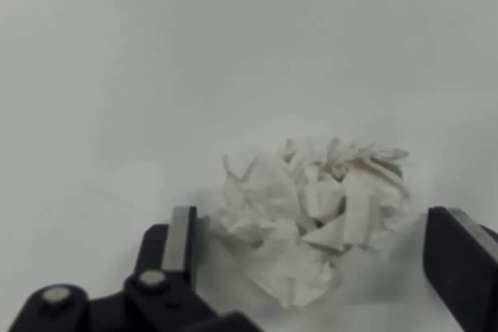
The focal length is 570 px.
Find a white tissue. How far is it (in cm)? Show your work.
Pixel: (315, 199)
Edges: (213, 226), (400, 219)
Apparent size = sqrt((400 - 213)^2 + (226 - 219)^2) = 187 px
Physical size ≈ 4.6 cm
Distance = focal length * physical size / apparent size = 570 * 4.6 / 187 = 14.0 cm
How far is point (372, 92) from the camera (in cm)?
16.1
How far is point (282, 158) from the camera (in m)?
0.15
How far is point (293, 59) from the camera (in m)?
0.16
